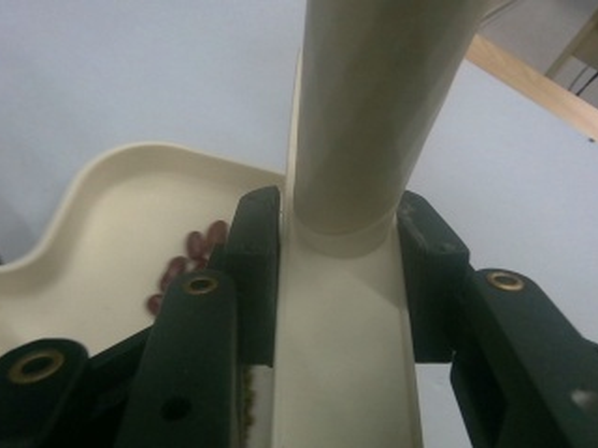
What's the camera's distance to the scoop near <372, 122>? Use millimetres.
66 mm
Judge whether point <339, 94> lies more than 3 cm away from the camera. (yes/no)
yes
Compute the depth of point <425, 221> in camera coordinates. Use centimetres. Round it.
9 cm
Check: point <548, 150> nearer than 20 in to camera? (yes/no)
yes
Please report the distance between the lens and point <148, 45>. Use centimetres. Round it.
25 cm
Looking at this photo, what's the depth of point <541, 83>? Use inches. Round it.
15 in
